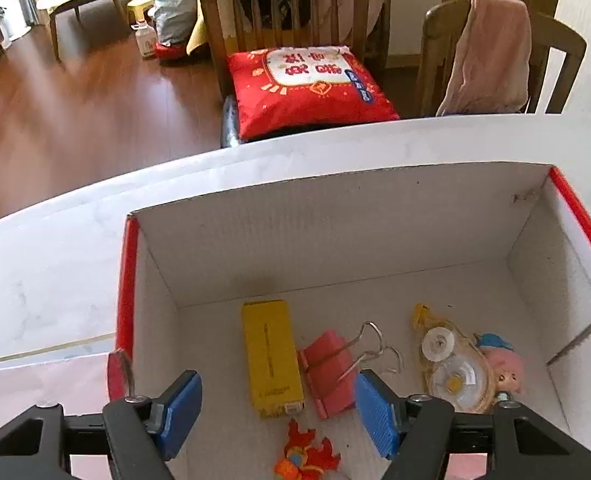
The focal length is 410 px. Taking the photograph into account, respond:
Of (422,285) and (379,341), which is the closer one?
(379,341)

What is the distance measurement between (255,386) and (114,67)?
264.3 cm

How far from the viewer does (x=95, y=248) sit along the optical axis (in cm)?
34.5

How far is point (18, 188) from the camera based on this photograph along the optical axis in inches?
62.71

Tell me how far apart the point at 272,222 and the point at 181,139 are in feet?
5.242

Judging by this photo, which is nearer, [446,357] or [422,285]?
[446,357]

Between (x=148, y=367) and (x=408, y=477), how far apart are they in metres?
0.166

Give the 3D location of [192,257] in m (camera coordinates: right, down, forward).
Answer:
(-0.066, 0.010, 0.254)

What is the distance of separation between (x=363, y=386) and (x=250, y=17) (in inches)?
65.93

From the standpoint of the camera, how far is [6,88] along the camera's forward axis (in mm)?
2384

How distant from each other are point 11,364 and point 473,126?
54.2cm

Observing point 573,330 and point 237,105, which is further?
point 237,105

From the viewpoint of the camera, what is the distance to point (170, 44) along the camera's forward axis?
2.090 meters

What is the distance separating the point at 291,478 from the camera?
210 millimetres

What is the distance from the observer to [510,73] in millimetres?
796

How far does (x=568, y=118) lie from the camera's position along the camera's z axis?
0.470m

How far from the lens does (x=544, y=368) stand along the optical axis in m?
0.254

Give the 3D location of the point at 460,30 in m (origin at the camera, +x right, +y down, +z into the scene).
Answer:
(0.353, -0.455, 0.737)

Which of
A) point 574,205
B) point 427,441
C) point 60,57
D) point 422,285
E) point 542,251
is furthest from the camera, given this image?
point 60,57

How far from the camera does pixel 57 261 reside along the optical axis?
0.337 meters

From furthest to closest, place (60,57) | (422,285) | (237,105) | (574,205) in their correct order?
(60,57) > (237,105) > (422,285) > (574,205)

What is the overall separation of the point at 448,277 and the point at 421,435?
24.6 centimetres

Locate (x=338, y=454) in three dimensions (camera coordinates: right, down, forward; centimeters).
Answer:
(2.7, 12.9, 22.0)
